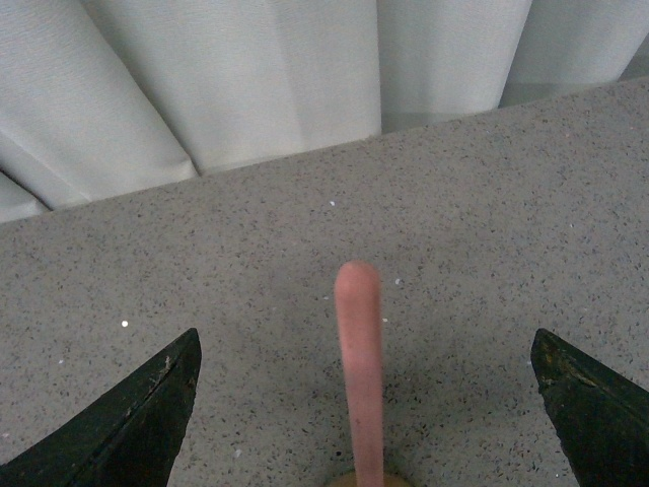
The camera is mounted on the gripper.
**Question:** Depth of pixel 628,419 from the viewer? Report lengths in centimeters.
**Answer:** Roughly 7.2 centimeters.

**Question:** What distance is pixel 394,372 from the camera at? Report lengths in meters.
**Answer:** Roughly 0.264 meters.

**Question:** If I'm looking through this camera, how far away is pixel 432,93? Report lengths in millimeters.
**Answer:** Roughly 359 millimeters.

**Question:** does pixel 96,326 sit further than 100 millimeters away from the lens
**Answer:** Yep.

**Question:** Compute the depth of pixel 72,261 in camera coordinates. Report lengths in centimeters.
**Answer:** Roughly 33.3 centimeters.

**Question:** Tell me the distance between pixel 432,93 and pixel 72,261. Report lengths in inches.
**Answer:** Roughly 13.4 inches.

